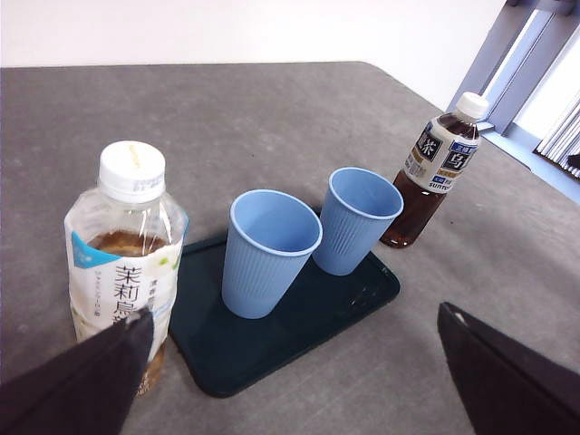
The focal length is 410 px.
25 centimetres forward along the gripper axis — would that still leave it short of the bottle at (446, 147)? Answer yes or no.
yes
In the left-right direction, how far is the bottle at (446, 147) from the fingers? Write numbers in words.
right sixteen centimetres
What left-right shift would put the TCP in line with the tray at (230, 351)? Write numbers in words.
left six centimetres
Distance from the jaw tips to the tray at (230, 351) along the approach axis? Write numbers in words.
twenty-one centimetres
